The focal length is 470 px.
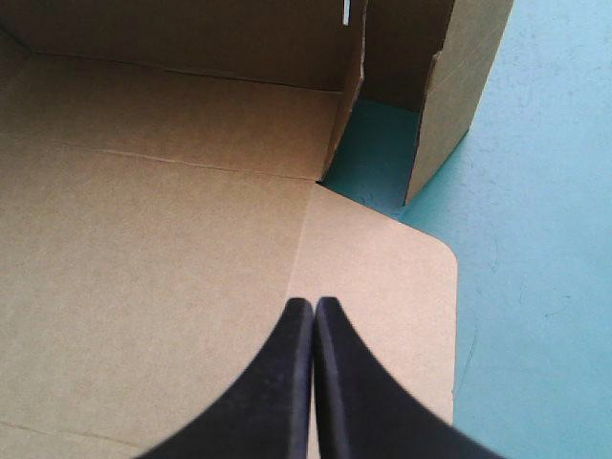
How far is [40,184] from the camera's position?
1.074ft

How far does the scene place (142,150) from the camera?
345 mm

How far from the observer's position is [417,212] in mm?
316

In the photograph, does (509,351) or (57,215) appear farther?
(57,215)

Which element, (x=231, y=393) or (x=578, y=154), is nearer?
(x=231, y=393)

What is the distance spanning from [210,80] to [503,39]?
0.838ft

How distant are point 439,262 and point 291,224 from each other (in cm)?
9.7

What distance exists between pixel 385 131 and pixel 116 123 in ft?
0.669

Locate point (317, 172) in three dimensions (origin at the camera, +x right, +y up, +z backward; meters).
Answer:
(0.009, 0.025, -0.334)

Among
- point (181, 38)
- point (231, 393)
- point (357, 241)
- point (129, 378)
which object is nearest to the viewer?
point (231, 393)

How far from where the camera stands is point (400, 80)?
1.144 feet

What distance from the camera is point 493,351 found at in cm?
26.4

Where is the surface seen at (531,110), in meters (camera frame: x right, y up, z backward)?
(0.174, 0.074, -0.366)

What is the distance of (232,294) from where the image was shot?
0.926ft

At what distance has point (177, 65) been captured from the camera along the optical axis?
38.7cm

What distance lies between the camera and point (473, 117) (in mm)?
352

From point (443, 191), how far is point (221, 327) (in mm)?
172

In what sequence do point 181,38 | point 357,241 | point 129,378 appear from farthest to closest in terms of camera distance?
point 181,38 > point 357,241 > point 129,378

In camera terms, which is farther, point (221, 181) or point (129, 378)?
point (221, 181)

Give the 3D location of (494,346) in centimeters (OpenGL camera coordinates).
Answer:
(10.6, -7.8, -26.6)

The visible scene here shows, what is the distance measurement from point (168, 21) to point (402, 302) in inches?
9.97

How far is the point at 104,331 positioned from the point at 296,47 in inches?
8.88

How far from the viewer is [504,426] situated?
0.244 metres
